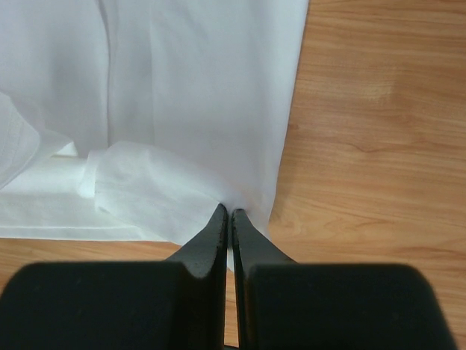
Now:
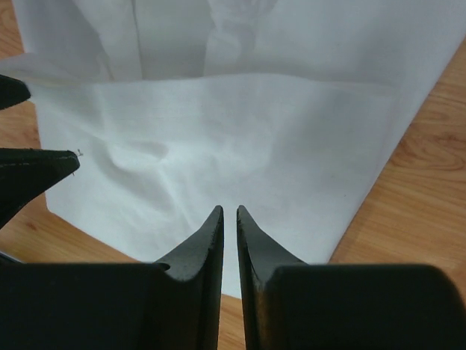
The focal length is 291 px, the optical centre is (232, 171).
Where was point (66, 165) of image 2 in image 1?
moved
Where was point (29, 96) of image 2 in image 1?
moved
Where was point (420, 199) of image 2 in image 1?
[345, 25]
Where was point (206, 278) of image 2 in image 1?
on the gripper
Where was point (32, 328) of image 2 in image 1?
on the gripper
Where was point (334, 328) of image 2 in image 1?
on the gripper
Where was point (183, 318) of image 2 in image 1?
on the gripper
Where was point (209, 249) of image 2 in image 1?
on the gripper
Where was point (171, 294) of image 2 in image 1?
on the gripper
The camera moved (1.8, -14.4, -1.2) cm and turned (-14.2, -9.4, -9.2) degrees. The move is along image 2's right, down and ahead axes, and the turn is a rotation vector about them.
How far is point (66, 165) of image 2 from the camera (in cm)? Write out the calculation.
Match in image 1: it moved, so can't triangulate
Depth by eye ≈ 14.0 cm
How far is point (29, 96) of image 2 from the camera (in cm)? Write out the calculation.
Match in image 1: it moved, so can't triangulate
Depth by eye ≈ 16.5 cm
